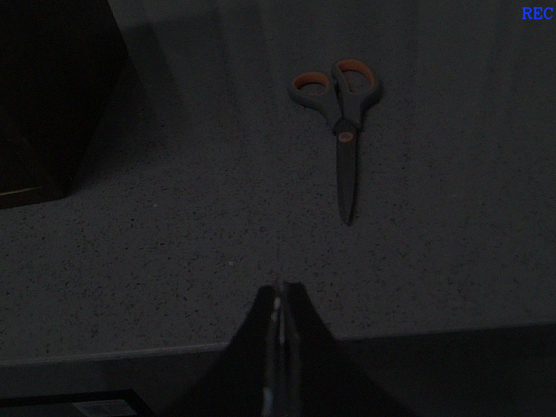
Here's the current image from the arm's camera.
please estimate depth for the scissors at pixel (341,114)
34.3 centimetres.
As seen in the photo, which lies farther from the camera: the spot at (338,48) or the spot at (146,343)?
The spot at (338,48).
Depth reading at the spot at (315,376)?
7.2 centimetres.
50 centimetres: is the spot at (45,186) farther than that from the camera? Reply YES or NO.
NO.
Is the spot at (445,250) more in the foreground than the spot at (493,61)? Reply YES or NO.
YES.
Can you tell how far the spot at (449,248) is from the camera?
24.5 centimetres.
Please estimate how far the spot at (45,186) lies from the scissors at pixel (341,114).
23.4 centimetres.
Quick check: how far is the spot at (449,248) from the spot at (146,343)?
17.6 centimetres.
